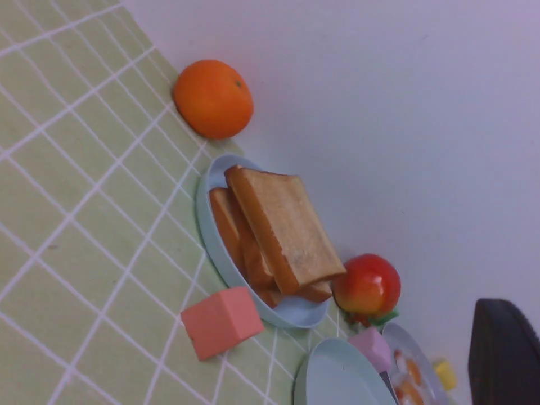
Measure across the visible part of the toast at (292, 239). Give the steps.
Physical span ~ 11.1 cm
Opposite edges: (259, 171), (314, 283)
Span in pixels = sqrt((314 - 259)**2 + (283 - 171)**2) = 125 px
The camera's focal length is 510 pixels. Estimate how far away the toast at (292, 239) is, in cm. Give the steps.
Distance = focal length * physical span / span in pixels = 510 * 11.1 / 125 = 45.3 cm
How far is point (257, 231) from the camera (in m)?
0.420
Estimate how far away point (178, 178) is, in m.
0.426
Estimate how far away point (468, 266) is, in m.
0.665
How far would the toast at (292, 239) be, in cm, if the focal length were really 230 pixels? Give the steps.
Distance = focal length * physical span / span in pixels = 230 * 11.1 / 125 = 20.4 cm
